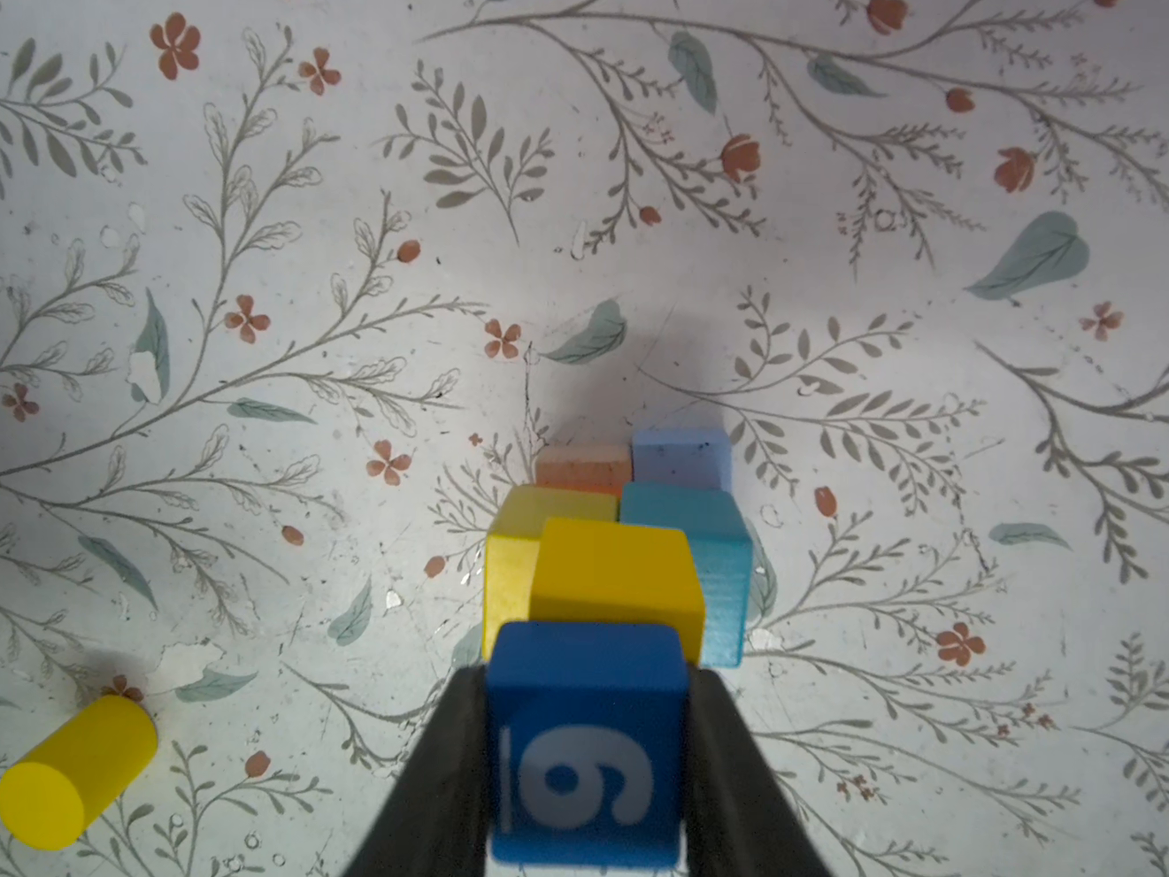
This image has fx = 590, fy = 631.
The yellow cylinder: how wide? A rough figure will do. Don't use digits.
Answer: Twenty-eight millimetres.
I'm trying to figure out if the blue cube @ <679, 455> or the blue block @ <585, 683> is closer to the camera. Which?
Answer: The blue block.
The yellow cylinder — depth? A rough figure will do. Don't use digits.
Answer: One hundred ninety-two millimetres.
